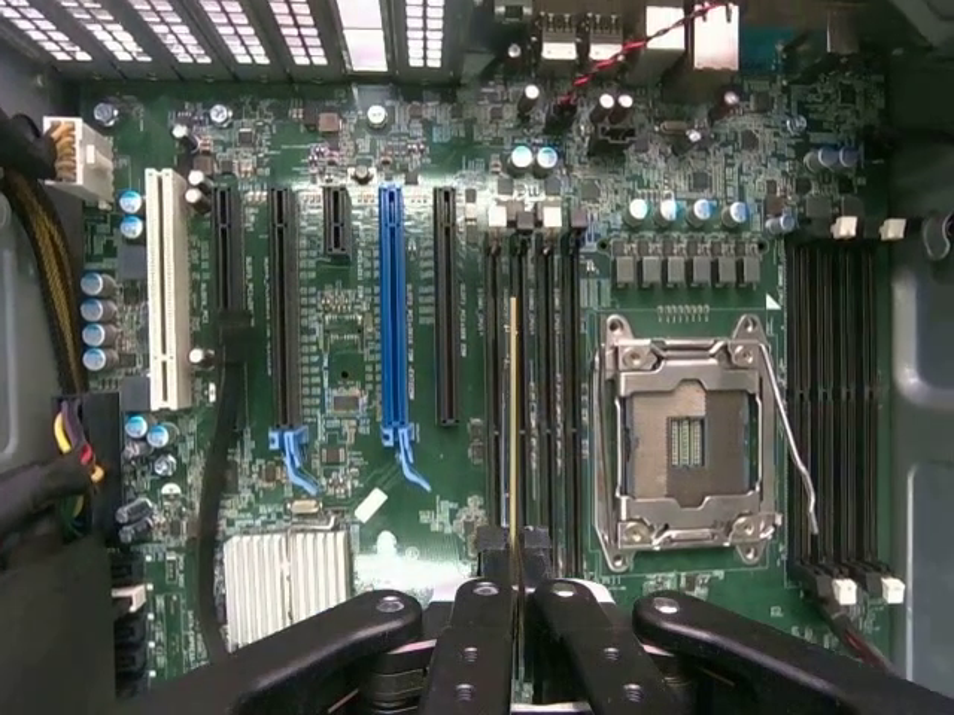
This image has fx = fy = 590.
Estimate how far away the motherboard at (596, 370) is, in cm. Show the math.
Real size ≈ 31.8 cm
Endpoints: (93, 382), (887, 364)
Size in pixels = √((887 - 93)² + (382 - 364)²) = 794 px
Depth = focal length × real size / size in pixels = 590 × 31.8 / 794 = 23.6 cm
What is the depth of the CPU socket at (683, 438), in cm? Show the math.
Real size ≈ 8.3 cm
Endpoints: (680, 339), (688, 547)
Size in pixels = √((688 - 680)² + (547 - 339)²) = 208 px
Depth = focal length × real size / size in pixels = 590 × 8.3 / 208 = 23.5 cm
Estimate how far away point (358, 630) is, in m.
0.091
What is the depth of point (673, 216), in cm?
22.8
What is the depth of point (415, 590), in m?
0.230
